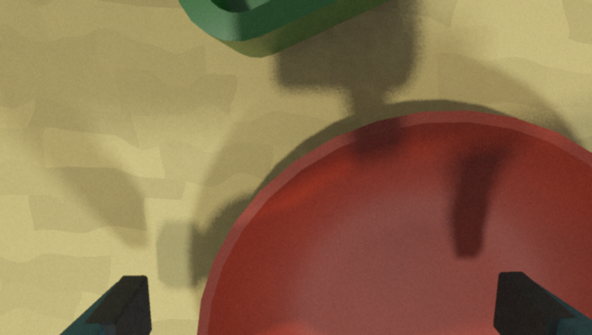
Going straight from the point at <24, 9> to the bowl at pixel <407, 231> covers 14.0 cm.
The bowl at pixel <407, 231> lies at roughly 14.2 cm from the camera.
The point at <91, 46> and the point at <26, 45> are 2.0 cm apart.
The estimated depth of the point at <24, 9> from the camera is 13.2 cm.
Along the camera's viewing axis, the point at <87, 6> is 13.2 cm out.
From the lens, the point at <188, 240> is about 14.6 cm away.
The vector from the point at <127, 66> to the point at <188, 240> has a length of 6.0 cm.
